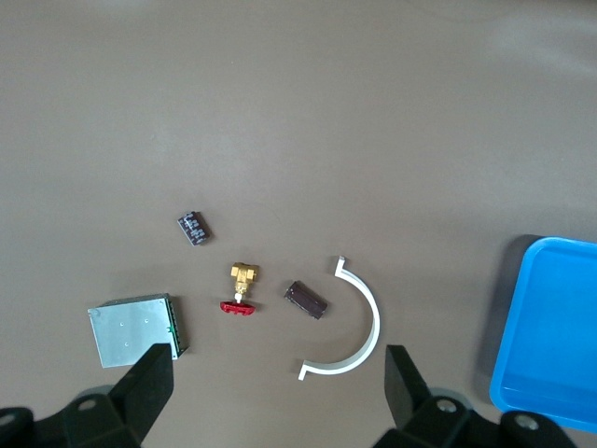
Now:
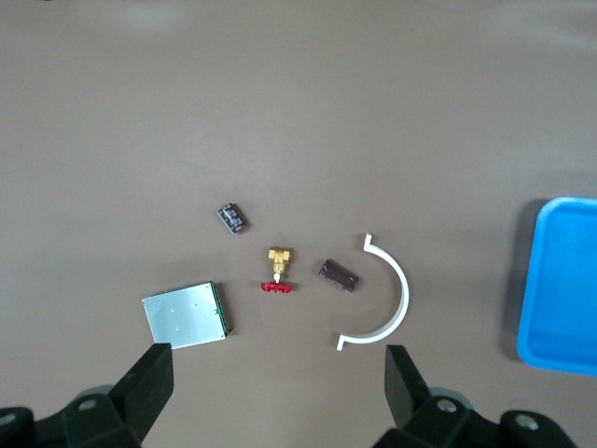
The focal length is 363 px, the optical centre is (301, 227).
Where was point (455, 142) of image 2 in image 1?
[444, 165]
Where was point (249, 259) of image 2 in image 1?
[210, 274]
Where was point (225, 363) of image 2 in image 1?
[176, 383]
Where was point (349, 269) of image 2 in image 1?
[318, 293]
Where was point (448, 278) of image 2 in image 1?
[423, 312]
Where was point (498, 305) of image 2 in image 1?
[474, 344]
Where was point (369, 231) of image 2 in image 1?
[343, 254]
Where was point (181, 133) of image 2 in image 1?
[143, 128]
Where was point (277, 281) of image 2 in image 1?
[238, 301]
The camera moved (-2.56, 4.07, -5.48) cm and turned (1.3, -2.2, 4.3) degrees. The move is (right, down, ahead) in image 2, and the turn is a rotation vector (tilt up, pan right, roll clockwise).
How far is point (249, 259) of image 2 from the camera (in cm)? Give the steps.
In image 1: (210, 274)
Lens distortion: small
Corrected for the turn = (210, 274) rotated by (-1.3, 2.2, -4.3) degrees = (228, 288)
Shift in y = 288 - 259 = 29 px
Pixels from centre = 288 - 227 = 61 px
Depth = (focal length * move down - pixels from centre * move ahead) / shift = (363 * 4.07 - 61 * (-5.48)) / 29 = (1477.41 - (-334.28)) / 29 = 1811.69 / 29 = 62.5 cm
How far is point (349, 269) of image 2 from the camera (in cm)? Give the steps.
In image 1: (318, 293)
Lens distortion: small
Corrected for the turn = (318, 293) rotated by (-1.3, 2.2, -4.3) degrees = (337, 300)
Shift in y = 300 - 269 = 31 px
Pixels from centre = 300 - 227 = 73 px
Depth = (focal length * move down - pixels from centre * move ahead) / shift = (363 * 4.07 - 73 * (-5.48)) / 31 = (1477.41 - (-400.04)) / 31 = 1877.45 / 31 = 60.6 cm
